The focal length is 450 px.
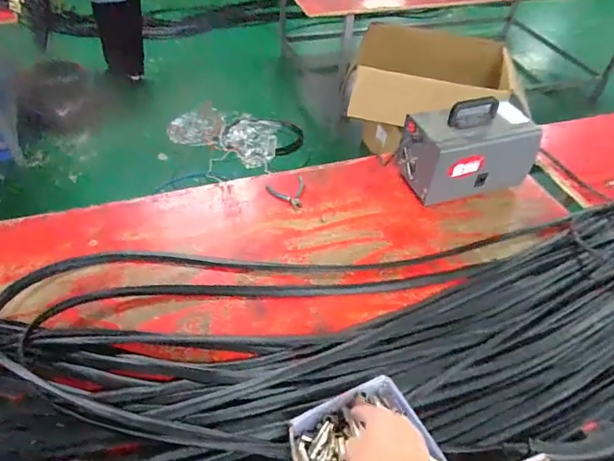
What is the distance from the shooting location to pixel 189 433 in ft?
2.326

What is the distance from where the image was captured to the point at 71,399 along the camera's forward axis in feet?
2.354

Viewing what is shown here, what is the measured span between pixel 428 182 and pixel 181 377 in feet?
2.275

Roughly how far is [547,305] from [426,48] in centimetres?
206.0

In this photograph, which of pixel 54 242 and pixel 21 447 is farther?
pixel 54 242

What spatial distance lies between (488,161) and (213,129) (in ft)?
6.287

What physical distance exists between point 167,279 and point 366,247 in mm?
437

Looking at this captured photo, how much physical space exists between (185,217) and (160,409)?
1.482 ft

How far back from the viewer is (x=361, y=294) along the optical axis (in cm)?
92.9

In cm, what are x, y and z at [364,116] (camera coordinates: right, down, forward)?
(27.9, -55.0, 217.3)

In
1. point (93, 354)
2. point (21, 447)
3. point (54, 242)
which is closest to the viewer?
point (21, 447)

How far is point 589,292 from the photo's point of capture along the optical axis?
0.933m

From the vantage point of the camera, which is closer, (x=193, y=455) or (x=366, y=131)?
(x=193, y=455)

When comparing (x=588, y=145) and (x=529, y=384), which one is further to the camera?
(x=588, y=145)

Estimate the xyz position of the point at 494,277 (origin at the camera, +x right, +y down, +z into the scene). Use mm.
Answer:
(401, 101, 961)

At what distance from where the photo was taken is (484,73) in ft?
8.144

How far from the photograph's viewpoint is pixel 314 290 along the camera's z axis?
91.9 centimetres

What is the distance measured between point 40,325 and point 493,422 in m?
0.794

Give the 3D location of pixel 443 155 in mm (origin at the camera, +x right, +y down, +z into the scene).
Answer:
(315, -173, 1040)

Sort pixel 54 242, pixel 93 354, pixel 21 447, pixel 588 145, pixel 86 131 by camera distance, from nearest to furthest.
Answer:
pixel 21 447
pixel 93 354
pixel 54 242
pixel 588 145
pixel 86 131

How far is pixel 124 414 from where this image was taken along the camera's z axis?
0.716 meters

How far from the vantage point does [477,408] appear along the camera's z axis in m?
0.754

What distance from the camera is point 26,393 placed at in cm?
71.3
